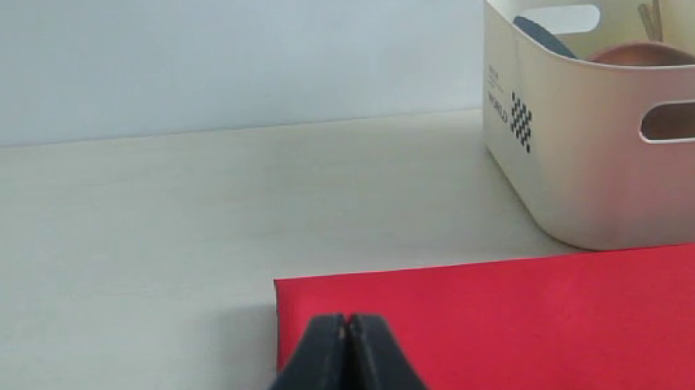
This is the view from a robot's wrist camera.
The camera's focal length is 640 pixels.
Q: How much space is there between your fingertips and the red cloth located at x=555, y=349?
(a) 1301 millimeters
(b) 280 millimeters
(c) 2806 millimeters
(d) 603 millimeters
A: b
